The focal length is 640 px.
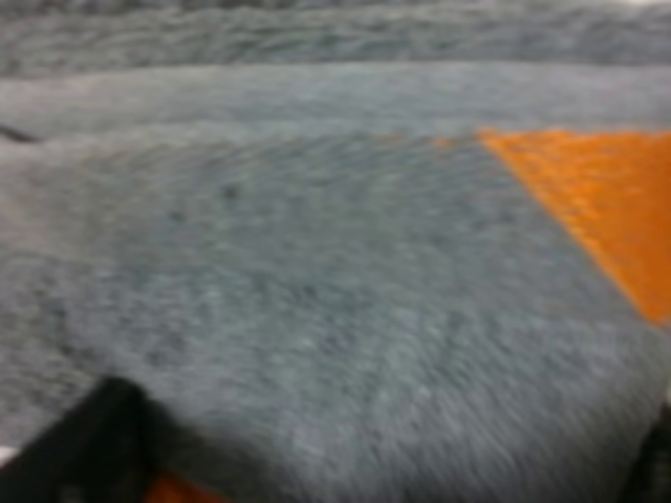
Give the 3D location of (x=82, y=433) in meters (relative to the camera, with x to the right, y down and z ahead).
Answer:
(-0.040, 0.029, 0.102)

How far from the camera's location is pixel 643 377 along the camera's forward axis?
0.107m

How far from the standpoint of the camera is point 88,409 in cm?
10.5

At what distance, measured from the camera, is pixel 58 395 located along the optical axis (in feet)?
0.406

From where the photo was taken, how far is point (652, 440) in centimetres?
10.4

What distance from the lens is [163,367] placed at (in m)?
0.120

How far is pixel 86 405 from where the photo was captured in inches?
4.17

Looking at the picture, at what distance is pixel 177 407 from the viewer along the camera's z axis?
122 mm

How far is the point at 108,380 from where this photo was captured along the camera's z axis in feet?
0.375

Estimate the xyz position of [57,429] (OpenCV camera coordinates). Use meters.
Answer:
(-0.043, 0.027, 0.098)

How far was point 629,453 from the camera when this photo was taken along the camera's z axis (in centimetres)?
11.1

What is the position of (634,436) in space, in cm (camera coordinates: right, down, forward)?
(5.0, 3.1, 10.9)
